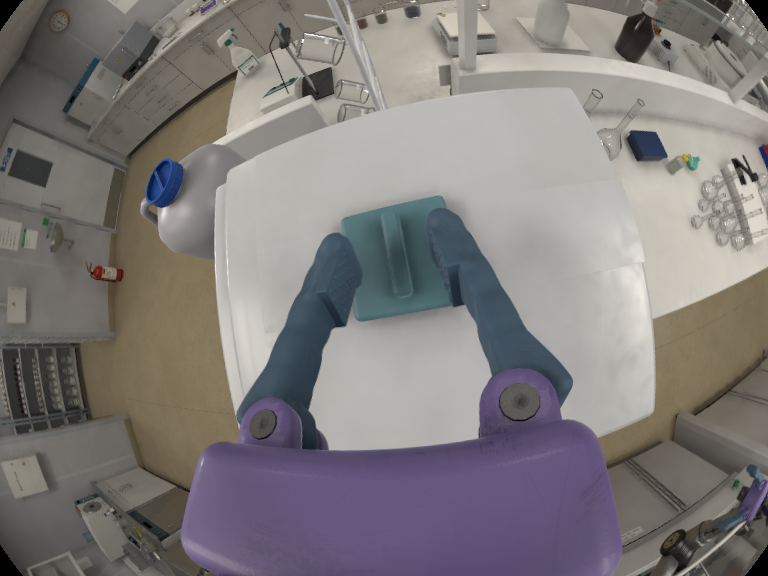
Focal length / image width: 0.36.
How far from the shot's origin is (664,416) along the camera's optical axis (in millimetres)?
1051

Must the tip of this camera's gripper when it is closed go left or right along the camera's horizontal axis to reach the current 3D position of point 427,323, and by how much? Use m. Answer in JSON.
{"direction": "right", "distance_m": 0.025}

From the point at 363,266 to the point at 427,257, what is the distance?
1.61 inches

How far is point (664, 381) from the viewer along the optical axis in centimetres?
108.7

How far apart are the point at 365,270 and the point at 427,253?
4.0cm

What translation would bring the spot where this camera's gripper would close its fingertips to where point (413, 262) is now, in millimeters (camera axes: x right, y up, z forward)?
(14, -4, 36)

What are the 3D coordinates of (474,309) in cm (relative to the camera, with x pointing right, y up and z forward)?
(3.0, -0.7, 9.0)

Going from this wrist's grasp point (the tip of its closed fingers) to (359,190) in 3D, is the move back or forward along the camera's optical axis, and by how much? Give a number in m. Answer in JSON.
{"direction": "forward", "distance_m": 0.065}

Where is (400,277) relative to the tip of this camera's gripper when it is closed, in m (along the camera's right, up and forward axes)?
(0.005, -0.014, 0.020)

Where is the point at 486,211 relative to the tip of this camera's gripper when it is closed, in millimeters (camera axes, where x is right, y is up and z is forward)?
(67, 33, 44)

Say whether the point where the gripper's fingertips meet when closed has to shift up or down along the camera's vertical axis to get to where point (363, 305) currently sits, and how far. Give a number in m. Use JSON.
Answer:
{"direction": "down", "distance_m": 0.031}

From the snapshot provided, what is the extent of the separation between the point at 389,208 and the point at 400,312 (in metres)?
0.068

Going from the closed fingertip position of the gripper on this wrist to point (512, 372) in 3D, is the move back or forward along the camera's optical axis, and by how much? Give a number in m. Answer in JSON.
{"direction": "back", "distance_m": 0.077}

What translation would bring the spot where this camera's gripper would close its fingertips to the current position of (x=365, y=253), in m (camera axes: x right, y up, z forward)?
(-0.016, 0.002, 0.043)

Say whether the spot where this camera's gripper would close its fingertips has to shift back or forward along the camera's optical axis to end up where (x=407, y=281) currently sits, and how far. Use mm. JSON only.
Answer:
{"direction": "forward", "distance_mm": 19}

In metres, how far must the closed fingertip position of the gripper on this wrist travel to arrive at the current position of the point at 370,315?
0.055

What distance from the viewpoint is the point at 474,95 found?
18.6 centimetres

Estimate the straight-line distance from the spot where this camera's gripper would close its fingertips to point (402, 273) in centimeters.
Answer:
2.4

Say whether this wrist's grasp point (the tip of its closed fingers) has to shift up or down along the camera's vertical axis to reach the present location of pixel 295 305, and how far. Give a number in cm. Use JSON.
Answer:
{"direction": "down", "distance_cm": 2.7}

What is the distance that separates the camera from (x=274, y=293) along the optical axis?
20.8 centimetres
